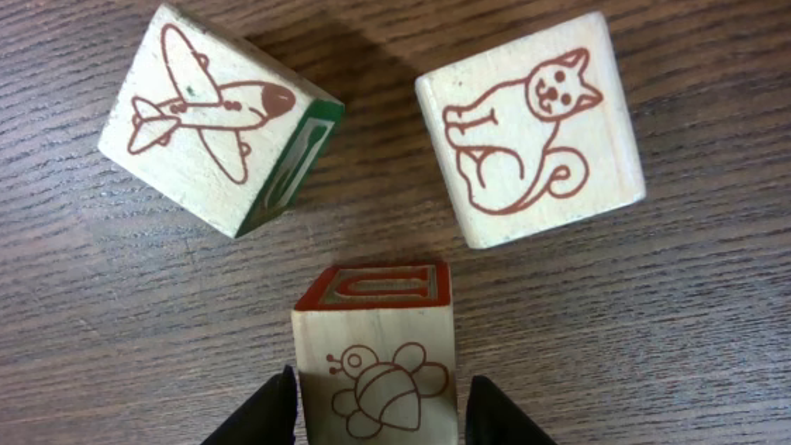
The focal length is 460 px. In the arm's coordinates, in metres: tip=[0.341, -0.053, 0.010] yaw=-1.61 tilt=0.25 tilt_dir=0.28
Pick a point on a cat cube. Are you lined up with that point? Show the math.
Cat cube: at (524, 104)
Spot straight below the gripper: (380, 397)
Error right in the image ≈ 0.024 m
Error up in the image ≈ 0.058 m
Image right, in the arm's axes = (cos(yaw), sin(yaw)) = (cos(-1.61), sin(-1.61)) = (-0.039, -0.999)
Image up, in the arm's axes = (-sin(yaw), cos(yaw)) = (0.999, -0.039)
Move = error right × image right + error up × image up = 0.024 × (-0.039, -0.999) + 0.058 × (0.999, -0.039) = (0.057, -0.026) m
Target = tip + move = (0.341, -0.053) + (0.057, -0.026) = (0.398, -0.079) m
Distance to move = √(0.057² + (-0.026)²) = 0.063 m
Lined up (within 0.02 m)? 0.063 ≥ 0.02, so no
